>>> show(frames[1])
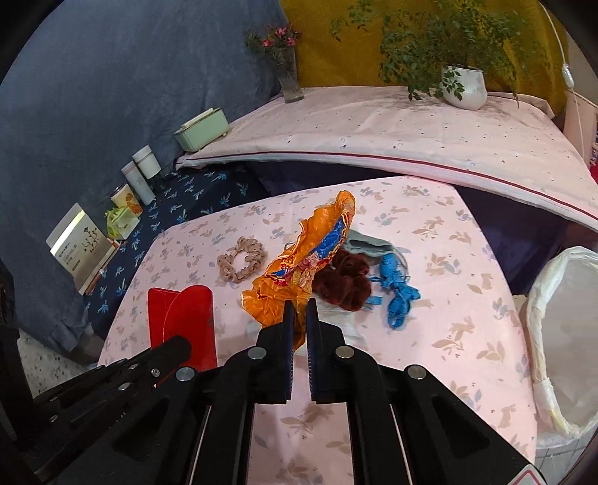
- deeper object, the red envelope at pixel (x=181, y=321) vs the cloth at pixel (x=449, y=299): the cloth
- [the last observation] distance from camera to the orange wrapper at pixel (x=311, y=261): 5.2 inches
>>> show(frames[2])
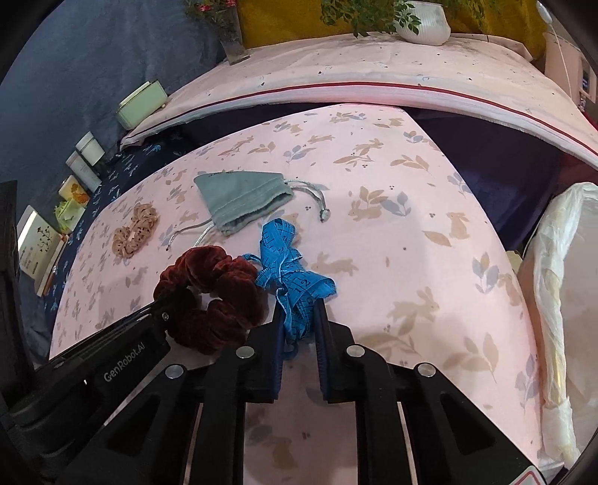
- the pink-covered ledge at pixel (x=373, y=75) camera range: 8.9 inches
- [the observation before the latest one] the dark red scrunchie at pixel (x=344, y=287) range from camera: 7.8 inches
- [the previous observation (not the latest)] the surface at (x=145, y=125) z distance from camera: 26.0 inches
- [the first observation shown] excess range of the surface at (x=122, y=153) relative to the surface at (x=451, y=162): 13.0 inches
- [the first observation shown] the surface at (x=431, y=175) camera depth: 13.5 inches
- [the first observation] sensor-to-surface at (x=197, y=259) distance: 15.3 inches
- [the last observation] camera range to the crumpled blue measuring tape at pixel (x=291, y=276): 5.0 inches
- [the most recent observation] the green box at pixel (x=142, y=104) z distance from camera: 21.2 inches
